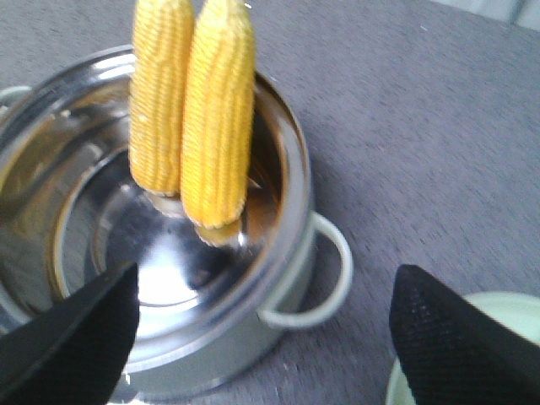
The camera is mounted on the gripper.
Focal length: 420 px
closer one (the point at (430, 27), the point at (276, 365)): The point at (276, 365)
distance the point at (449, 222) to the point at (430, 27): 0.273 m
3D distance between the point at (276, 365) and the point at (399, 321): 0.253 m
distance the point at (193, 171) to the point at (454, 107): 0.318 m
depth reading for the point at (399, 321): 0.116 m
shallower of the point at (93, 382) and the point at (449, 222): The point at (93, 382)
